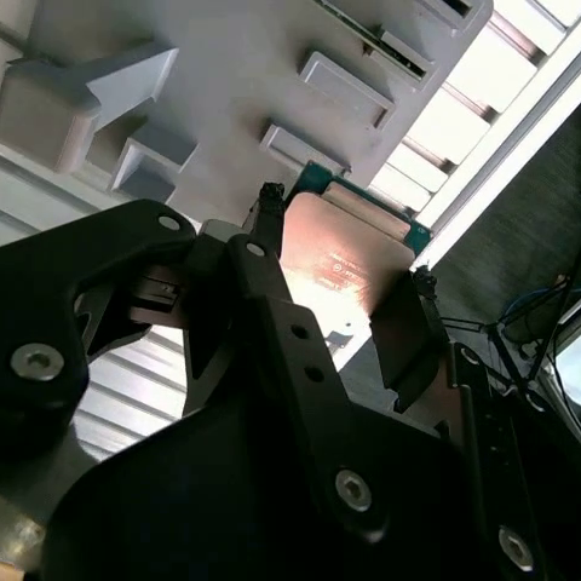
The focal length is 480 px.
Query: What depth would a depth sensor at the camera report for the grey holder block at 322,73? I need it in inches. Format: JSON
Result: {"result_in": 10.7}
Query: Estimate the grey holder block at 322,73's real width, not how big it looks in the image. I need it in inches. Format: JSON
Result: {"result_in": 0.7}
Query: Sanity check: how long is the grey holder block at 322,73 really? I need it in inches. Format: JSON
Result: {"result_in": 2.2}
